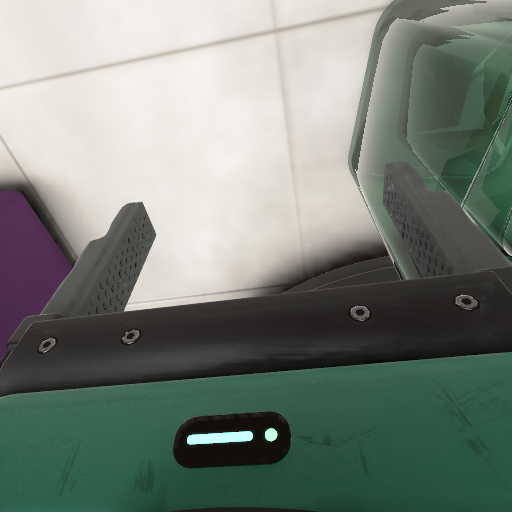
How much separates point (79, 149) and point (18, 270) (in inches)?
5.16

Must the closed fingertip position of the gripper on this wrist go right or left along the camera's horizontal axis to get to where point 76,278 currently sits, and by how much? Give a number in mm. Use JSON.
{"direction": "left", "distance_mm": 66}

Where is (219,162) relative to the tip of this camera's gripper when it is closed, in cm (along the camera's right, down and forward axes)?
(-4.0, -7.0, 18.8)

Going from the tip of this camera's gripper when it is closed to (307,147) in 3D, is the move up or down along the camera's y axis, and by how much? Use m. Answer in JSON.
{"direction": "up", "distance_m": 0.081}

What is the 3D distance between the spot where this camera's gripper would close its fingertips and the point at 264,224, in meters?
0.234

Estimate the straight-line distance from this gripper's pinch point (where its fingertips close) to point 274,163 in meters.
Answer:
0.201

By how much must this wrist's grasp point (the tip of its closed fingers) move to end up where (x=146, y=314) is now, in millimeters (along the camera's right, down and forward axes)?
(-29, 40, -80)

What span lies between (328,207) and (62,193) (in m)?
0.291

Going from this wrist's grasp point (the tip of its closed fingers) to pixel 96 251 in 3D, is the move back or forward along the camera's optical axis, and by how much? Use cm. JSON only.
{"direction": "back", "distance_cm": 3.0}

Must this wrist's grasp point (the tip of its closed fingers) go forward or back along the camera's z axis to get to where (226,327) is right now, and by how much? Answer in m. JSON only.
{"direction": "back", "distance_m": 0.088}

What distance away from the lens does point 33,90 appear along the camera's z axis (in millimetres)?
312

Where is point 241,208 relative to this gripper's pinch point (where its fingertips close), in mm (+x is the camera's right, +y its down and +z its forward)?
(-19, -27, 221)

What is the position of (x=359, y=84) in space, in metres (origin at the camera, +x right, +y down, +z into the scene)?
(0.091, -0.151, 0.304)

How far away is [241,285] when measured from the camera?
45.7cm

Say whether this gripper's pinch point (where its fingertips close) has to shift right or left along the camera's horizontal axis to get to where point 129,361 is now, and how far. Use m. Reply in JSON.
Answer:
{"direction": "left", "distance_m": 0.029}

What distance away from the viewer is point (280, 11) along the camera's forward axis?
273mm

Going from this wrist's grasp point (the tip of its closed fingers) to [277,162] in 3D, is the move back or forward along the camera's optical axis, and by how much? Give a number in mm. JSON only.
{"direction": "forward", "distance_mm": 187}

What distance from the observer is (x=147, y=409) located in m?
0.062

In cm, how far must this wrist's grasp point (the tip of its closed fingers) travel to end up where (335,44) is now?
20.4

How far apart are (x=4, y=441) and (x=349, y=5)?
1.086 ft
